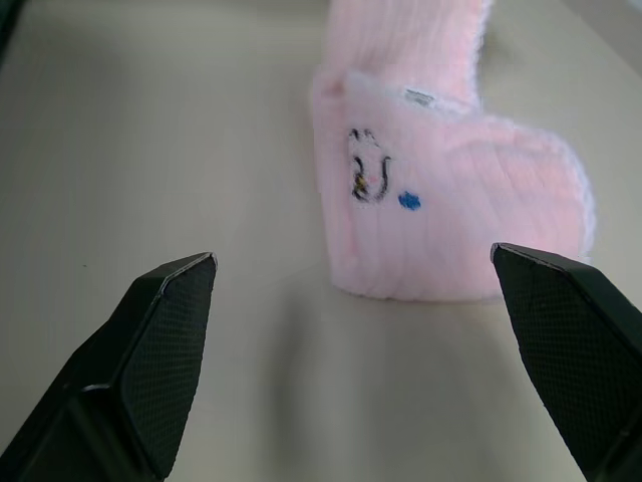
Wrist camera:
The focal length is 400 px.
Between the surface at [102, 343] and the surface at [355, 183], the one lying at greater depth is the surface at [355, 183].
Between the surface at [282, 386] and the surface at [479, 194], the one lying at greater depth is the surface at [479, 194].
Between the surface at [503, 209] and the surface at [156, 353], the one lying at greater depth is the surface at [503, 209].
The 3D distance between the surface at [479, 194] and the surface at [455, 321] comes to 5.9 centimetres.
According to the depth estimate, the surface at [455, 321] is 15.9 centimetres from the camera.
